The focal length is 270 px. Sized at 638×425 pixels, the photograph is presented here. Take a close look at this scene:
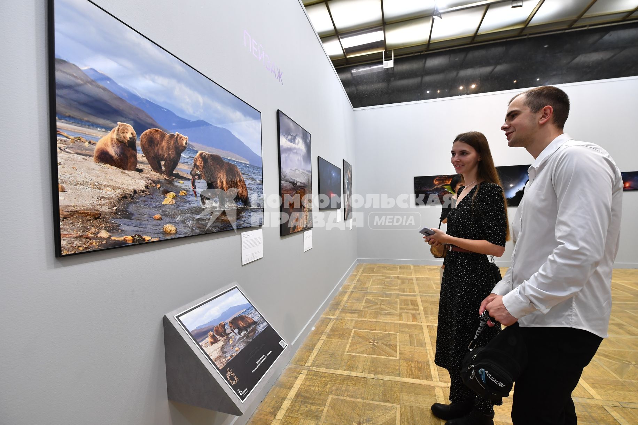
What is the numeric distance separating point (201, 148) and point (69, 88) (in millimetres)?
601

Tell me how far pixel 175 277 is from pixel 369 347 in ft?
7.35

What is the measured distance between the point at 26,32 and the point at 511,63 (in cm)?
827

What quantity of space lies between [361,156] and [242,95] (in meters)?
5.35

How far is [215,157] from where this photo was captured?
1.53 meters

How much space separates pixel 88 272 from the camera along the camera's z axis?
93cm

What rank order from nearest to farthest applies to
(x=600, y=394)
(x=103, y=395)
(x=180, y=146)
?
(x=103, y=395) → (x=180, y=146) → (x=600, y=394)

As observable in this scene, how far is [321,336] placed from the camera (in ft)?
10.1

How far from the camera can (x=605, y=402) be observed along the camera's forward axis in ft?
6.51

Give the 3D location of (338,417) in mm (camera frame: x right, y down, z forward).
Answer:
(142, 1453, 1892)

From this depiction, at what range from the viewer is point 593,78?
19.4 feet

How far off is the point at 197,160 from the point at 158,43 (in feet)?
1.77

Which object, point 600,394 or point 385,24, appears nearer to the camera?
point 600,394

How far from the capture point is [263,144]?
213cm

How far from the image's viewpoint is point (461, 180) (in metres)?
5.58

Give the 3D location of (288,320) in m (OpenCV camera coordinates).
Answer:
(-0.29, 1.06, 2.60)

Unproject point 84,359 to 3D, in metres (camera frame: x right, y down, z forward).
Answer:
(-0.79, 0.50, 0.91)

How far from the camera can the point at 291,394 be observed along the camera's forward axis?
215cm

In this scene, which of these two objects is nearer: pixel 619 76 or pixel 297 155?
pixel 297 155

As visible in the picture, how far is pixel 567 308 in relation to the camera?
3.35ft

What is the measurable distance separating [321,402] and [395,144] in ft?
19.4

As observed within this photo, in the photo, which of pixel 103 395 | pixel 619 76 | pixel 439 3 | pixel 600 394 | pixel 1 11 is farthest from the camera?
pixel 619 76
